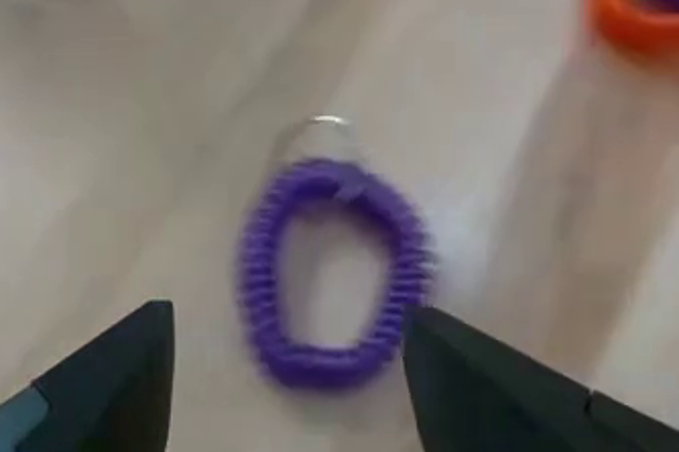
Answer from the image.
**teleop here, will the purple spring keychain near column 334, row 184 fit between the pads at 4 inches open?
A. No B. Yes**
B. Yes

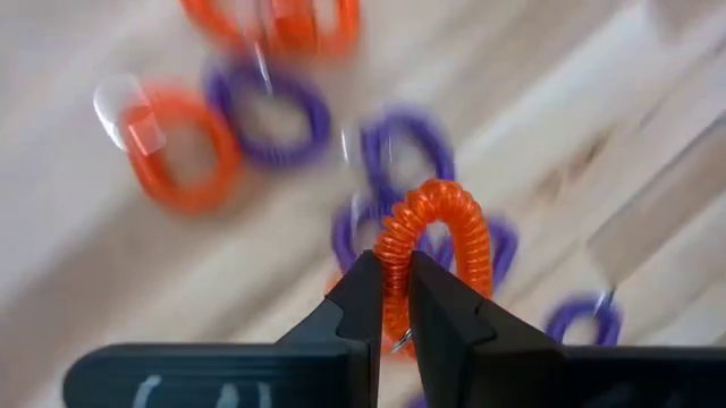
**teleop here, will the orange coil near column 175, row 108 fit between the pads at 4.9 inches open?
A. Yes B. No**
A. Yes

